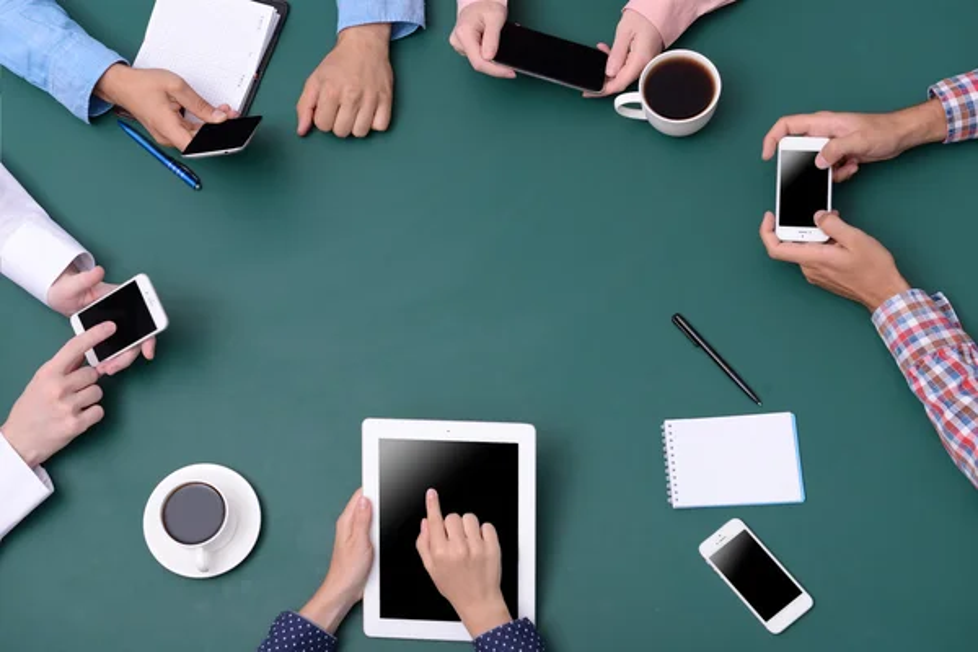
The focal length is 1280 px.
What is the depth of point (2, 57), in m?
1.585
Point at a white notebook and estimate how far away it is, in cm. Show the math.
Location: (732, 462)
Edge pixels: (665, 462), (801, 460)
Size in the image = √((801 − 665)² + (462 − 460)²) = 136 px
Physical size ≈ 14.9 cm
Depth = focal length × physical size / size in the image = 1280 × 14.9 / 136 = 140.2 cm
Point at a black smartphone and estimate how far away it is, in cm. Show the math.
Location: (551, 57)
Edge pixels: (499, 41), (603, 75)
Size in the image = √((603 − 499)² + (75 − 41)²) = 109 px
Physical size ≈ 12.9 cm
Depth = focal length × physical size / size in the image = 1280 × 12.9 / 109 = 151.5 cm
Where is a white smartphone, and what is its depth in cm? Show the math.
Location: (755, 576)
Edge pixels: (716, 532), (796, 620)
Size in the image = √((796 − 716)² + (620 − 532)²) = 119 px
Physical size ≈ 12.8 cm
Depth = focal length × physical size / size in the image = 1280 × 12.8 / 119 = 137.7 cm
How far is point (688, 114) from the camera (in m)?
1.476
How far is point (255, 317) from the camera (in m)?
1.497
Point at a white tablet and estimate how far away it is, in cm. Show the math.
Location: (462, 489)
Edge pixels: (408, 638), (473, 422)
Size in the image = √((473 − 408)² + (638 − 422)²) = 226 px
Physical size ≈ 24.5 cm
Depth = focal length × physical size / size in the image = 1280 × 24.5 / 226 = 138.8 cm
